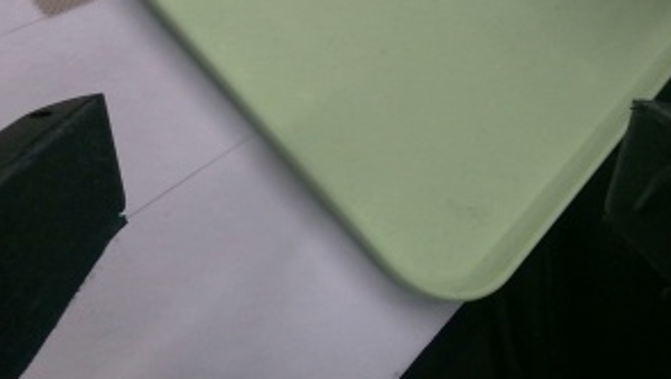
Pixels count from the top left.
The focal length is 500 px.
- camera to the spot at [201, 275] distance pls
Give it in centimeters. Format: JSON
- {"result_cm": 17.6}
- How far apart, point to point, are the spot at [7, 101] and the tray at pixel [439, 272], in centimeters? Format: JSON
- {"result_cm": 17.7}
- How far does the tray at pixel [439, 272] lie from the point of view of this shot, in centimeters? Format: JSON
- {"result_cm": 19.9}
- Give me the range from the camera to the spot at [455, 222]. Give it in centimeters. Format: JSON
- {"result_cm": 21.1}
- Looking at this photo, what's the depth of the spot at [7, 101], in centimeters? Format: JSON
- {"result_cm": 18.1}
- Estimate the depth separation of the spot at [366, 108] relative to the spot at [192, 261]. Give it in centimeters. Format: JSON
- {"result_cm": 4.4}
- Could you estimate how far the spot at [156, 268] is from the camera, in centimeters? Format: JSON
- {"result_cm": 17.3}
